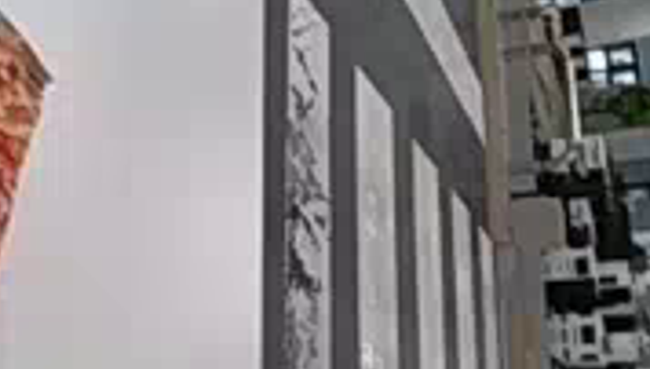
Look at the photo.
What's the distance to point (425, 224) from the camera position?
It's about 447.8 centimetres away.
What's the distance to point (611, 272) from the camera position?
It's about 962.7 centimetres away.
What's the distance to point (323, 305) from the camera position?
It's about 285.3 centimetres away.
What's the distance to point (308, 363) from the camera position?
It's about 266.8 centimetres away.
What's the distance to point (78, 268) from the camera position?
It's about 44.8 centimetres away.
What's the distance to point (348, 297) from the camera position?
It's about 311.6 centimetres away.
